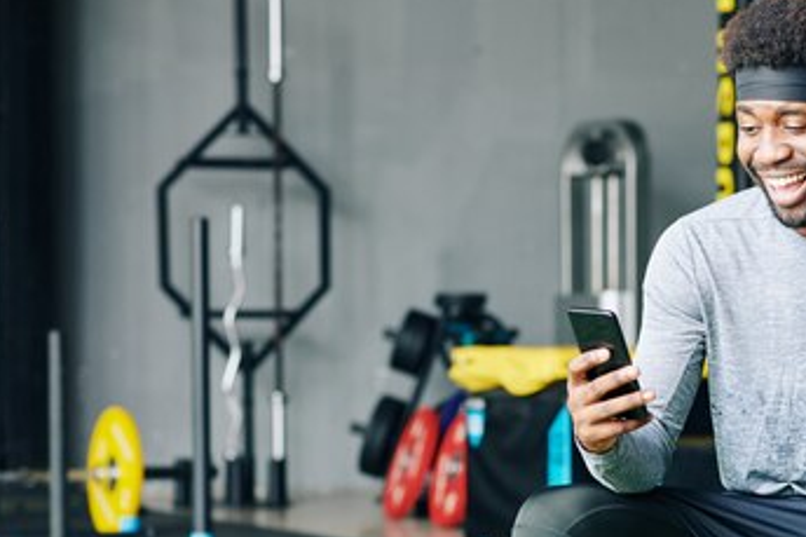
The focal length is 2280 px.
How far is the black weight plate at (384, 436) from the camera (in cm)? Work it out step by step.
Endpoints: (395, 396), (364, 474)
Physical size ≈ 32.0 cm
Size in pixels = √((395 - 364)² + (474 - 396)²) = 84 px
Depth = focal length × physical size / size in pixels = 2280 × 32.0 / 84 = 868.6 cm
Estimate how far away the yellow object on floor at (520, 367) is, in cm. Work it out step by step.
Endpoints: (447, 370), (567, 370)
Physical size ≈ 35.7 cm
Size in pixels = 567 - 447 = 120 px
Depth = focal length × physical size / size in pixels = 2280 × 35.7 / 120 = 678.3 cm
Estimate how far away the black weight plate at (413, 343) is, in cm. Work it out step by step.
Endpoints: (413, 308), (414, 377)
Physical size ≈ 26.0 cm
Size in pixels = √((414 - 413)² + (377 - 308)²) = 69 px
Depth = focal length × physical size / size in pixels = 2280 × 26.0 / 69 = 859.1 cm
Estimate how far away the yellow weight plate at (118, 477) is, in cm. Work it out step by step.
Endpoints: (117, 404), (113, 535)
Physical size ≈ 35.7 cm
Size in pixels = √((117 - 113)² + (535 - 404)²) = 131 px
Depth = focal length × physical size / size in pixels = 2280 × 35.7 / 131 = 621.3 cm
